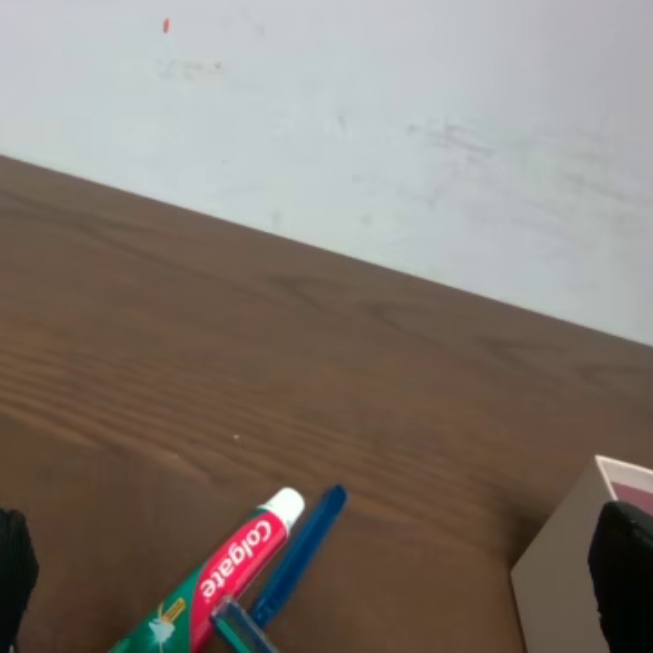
> If I wanted my jaws lined up with the red-and-green toothpaste tube located at (227,581), how far would I slide sideways (millimetres)?
Probably 30 millimetres to the left.
> How far do you have to raise or lower the gripper, in its own frame, to point straight at the red-and-green toothpaste tube located at (227,581) (millimetres)?
About 138 millimetres down.
> Along the tool's pointing axis, how far past the tip is the red-and-green toothpaste tube located at (227,581) (millimetres)?
Looks like 110 millimetres.
